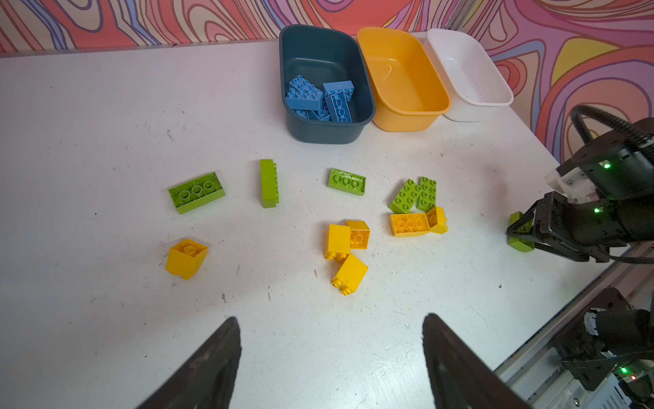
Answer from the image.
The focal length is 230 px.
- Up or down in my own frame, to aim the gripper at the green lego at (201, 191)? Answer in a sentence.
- To aim directly at the green lego at (201, 191), the end effector must shift, in its own frame, down.
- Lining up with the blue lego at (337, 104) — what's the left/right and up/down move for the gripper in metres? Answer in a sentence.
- Translate 0.021 metres to the right and 0.046 metres up.
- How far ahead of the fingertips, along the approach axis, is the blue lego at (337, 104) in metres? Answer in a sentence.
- It's 0.393 metres.
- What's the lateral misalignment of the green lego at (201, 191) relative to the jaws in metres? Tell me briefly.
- Should be 0.178 metres to the left.
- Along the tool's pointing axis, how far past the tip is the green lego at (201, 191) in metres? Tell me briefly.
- 0.237 metres.
